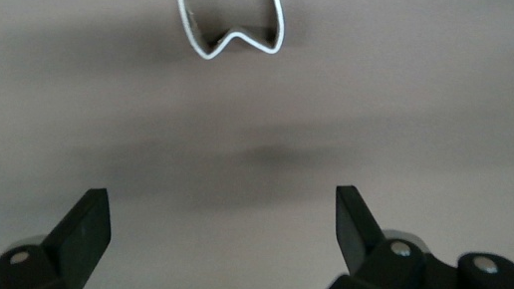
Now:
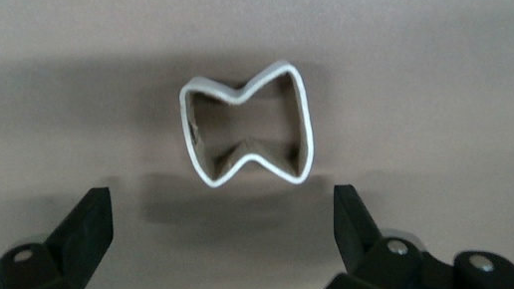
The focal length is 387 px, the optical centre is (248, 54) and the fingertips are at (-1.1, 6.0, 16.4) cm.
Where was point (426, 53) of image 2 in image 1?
out of view
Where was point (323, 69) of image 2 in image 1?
out of view
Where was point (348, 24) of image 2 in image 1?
out of view
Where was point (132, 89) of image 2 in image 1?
out of view
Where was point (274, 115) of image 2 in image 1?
[255, 5]
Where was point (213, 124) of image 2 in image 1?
[206, 14]
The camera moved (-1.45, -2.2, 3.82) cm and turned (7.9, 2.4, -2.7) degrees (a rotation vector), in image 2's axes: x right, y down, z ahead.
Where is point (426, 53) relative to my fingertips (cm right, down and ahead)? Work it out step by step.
In image 1: out of view, so can't triangulate
Estimated depth ≈ 15.2 cm
Right of the camera = (x - centre x) · depth / focal length = (426 - 248) · 15.2 / 387 = 7.0 cm
Down from the camera = (y - centre y) · depth / focal length = (53 - 54) · 15.2 / 387 = 0.0 cm
Offset = (right, down, depth) - fingertips = (7.0, 0.0, 15.2) - (-1.1, 6.0, 16.4) = (8.1, -6.0, -1.2) cm
Between the fingers? no
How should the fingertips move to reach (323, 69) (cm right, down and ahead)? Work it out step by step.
In image 1: out of view, so can't triangulate
Estimated depth ≈ 15.3 cm
Right of the camera = (x - centre x) · depth / focal length = (323 - 248) · 15.3 / 387 = 3.0 cm
Down from the camera = (y - centre y) · depth / focal length = (69 - 54) · 15.3 / 387 = 0.6 cm
Offset = (right, down, depth) - fingertips = (3.0, 0.6, 15.3) - (-1.1, 6.0, 16.4) = (4.1, -5.4, -1.1) cm
Between the fingers? no
